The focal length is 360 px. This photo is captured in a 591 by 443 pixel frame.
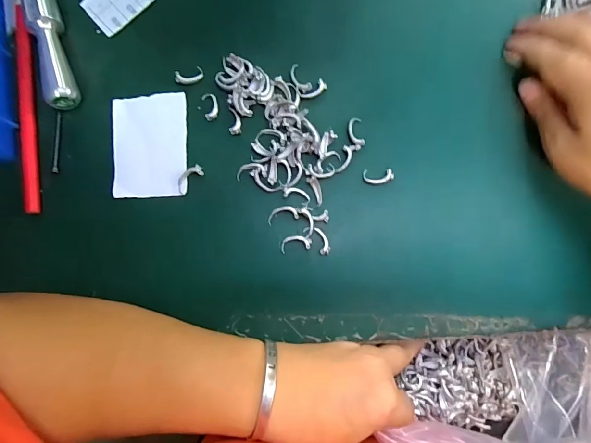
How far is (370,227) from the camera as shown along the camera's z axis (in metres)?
0.260

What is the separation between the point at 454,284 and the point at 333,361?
0.101m

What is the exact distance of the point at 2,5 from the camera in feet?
0.881

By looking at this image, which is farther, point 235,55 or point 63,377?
point 235,55

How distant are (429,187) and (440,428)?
168mm

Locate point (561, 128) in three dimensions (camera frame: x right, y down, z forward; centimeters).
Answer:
(16.8, -5.9, 23.2)

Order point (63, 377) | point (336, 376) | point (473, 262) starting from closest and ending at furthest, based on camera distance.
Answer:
point (63, 377) < point (336, 376) < point (473, 262)

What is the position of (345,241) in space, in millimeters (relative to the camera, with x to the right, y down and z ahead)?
(36, 14, 260)

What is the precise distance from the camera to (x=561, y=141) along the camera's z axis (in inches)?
9.09

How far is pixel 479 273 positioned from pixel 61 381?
0.259m

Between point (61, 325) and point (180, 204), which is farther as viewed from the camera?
point (180, 204)

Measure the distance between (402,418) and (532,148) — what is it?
0.667ft

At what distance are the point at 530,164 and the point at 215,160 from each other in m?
0.222

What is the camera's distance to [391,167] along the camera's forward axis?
0.262 metres

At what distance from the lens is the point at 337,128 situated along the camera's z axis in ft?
0.870

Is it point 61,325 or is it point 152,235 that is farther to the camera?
point 152,235

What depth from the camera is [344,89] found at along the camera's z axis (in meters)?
0.270

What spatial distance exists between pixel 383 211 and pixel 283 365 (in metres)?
0.124

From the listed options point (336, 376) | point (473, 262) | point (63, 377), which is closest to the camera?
point (63, 377)

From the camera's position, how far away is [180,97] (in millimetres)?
271

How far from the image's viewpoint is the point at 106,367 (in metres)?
0.194

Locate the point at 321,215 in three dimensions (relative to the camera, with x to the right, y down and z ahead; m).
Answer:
(0.018, -0.004, 0.258)

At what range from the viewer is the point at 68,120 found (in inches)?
10.52
